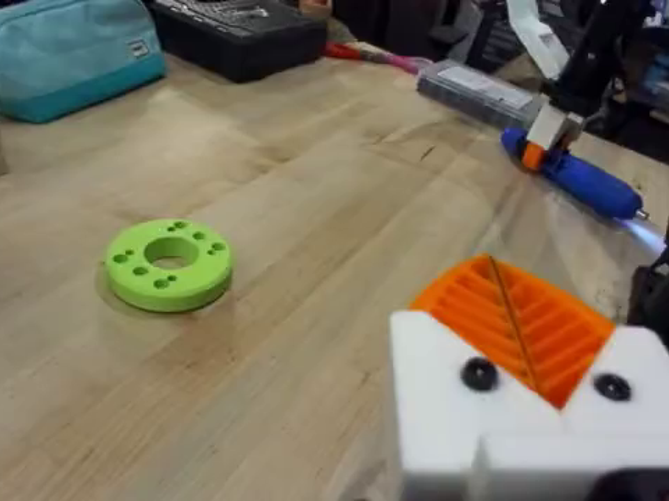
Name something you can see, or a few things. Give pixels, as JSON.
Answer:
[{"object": "white holder blocks", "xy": [441, 397]}]

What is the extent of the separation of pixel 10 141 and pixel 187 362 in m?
0.312

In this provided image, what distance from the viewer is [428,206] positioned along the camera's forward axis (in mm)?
554

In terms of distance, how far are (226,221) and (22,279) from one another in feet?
0.522

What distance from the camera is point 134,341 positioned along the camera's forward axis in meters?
0.340

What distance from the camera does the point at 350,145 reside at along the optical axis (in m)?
0.630

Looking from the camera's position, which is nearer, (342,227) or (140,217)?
(140,217)

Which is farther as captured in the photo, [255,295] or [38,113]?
[38,113]

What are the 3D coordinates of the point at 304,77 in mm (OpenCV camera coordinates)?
(-44, -264, 780)

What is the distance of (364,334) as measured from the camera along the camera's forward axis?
38.4 cm

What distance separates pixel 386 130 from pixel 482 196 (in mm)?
173

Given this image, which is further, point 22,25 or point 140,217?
point 22,25

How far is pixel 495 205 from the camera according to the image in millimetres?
589

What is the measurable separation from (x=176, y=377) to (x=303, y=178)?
281 millimetres

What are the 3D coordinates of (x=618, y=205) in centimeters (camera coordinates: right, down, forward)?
(34.9, -5.6, 60.4)

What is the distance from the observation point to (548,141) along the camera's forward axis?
62.3 cm

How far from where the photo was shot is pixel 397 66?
91.9 cm

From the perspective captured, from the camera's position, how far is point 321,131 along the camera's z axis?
645 millimetres
